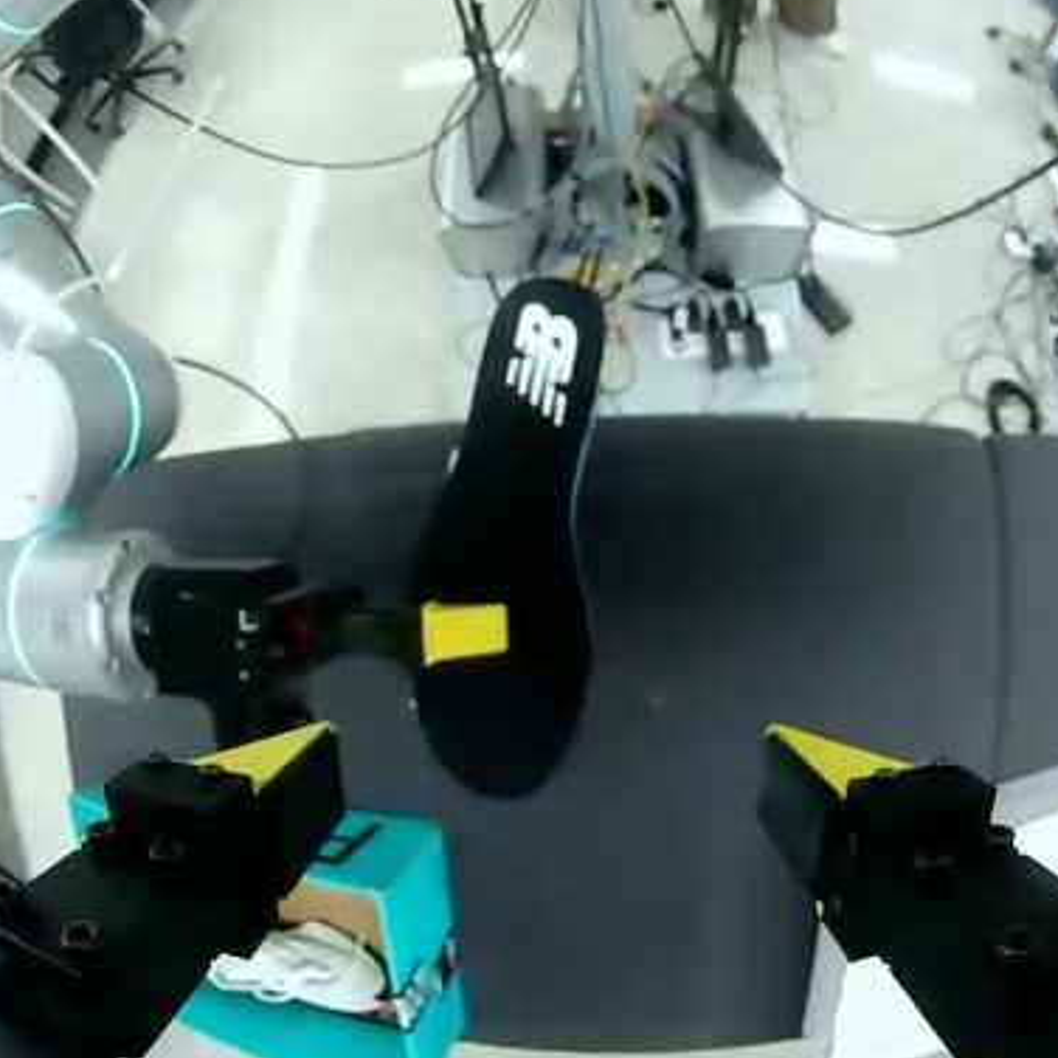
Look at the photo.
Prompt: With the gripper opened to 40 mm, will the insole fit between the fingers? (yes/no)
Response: no

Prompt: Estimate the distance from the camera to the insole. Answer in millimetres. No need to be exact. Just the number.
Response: 278

